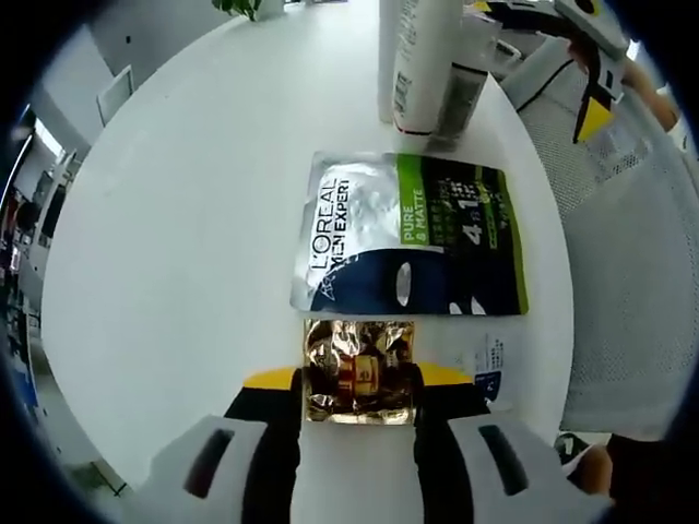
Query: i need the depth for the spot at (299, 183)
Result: Approximately 16.0 cm
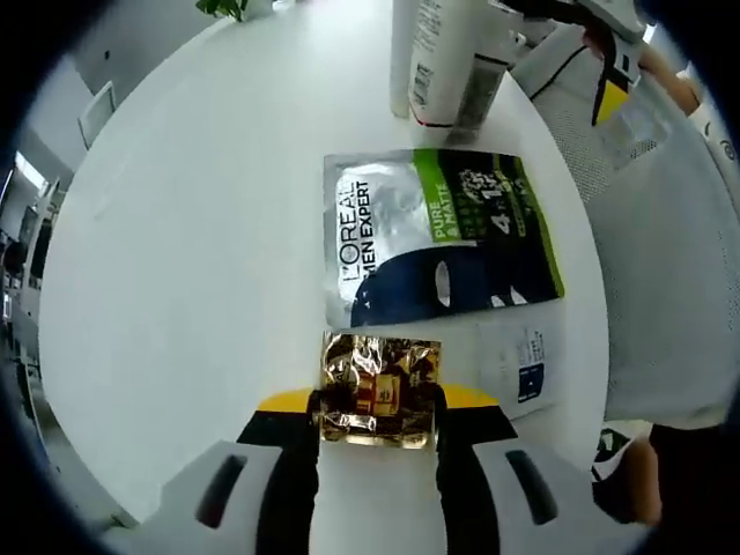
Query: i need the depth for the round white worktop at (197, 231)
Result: Approximately 14.8 cm
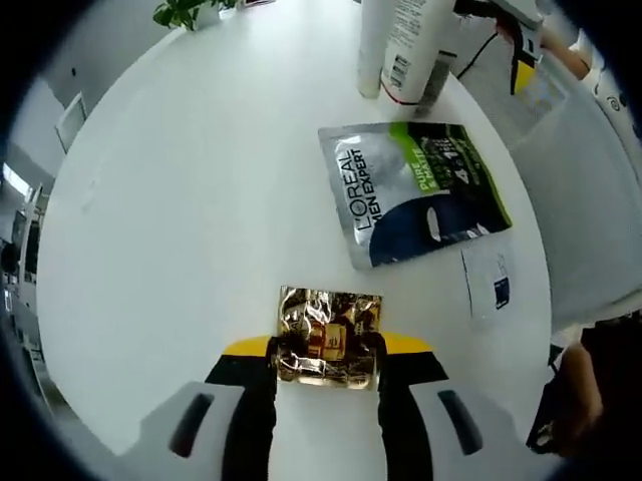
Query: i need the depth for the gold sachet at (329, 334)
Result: Approximately 11.4 cm
